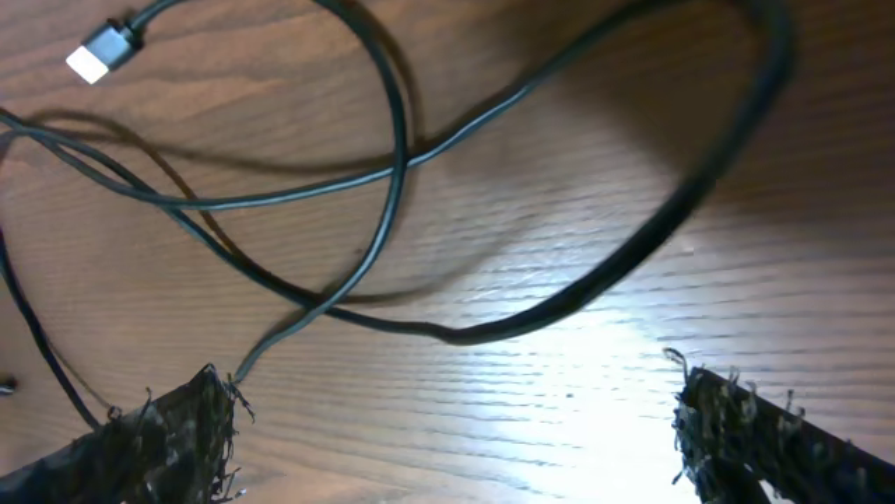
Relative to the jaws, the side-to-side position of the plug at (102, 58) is 15.1 centimetres left.
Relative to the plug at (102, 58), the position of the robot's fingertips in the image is lower.
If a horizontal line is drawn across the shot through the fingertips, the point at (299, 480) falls below it.
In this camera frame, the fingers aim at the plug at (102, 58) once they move up.
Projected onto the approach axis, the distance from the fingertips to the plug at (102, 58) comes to 14.2 centimetres.
